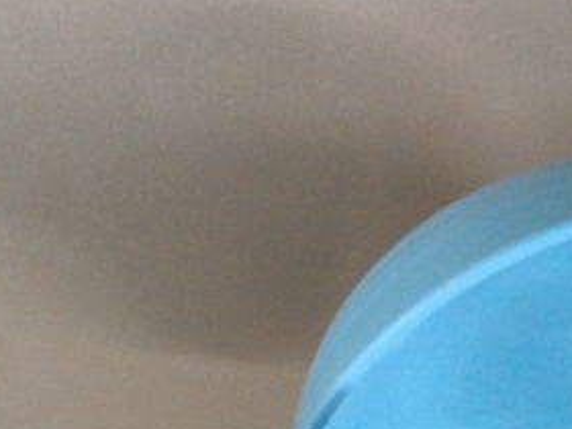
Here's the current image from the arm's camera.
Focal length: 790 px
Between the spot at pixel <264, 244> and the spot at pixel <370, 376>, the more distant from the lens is the spot at pixel <264, 244>.
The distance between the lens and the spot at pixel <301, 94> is 10.3 in.
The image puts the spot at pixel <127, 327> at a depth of 12.3 in.
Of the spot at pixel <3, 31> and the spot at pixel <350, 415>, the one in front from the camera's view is the spot at pixel <350, 415>.
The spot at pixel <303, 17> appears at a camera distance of 9.9 in.
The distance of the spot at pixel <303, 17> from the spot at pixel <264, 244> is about 3.3 in.
